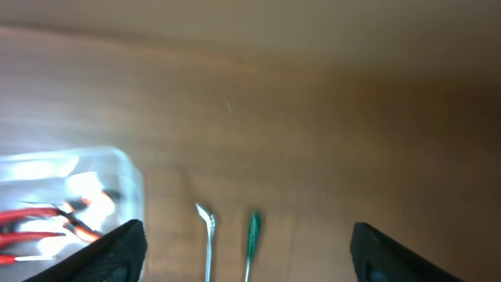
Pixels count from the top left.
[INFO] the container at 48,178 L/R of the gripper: Left.
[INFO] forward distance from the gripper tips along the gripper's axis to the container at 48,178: 25.4 centimetres.
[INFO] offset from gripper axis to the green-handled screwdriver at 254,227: Right 0.9 centimetres / down 21.6 centimetres.
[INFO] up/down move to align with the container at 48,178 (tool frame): Down 14.4 centimetres.
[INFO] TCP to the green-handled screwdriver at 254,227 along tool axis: 23.1 centimetres.
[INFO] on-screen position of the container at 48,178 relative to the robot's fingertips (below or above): Above.
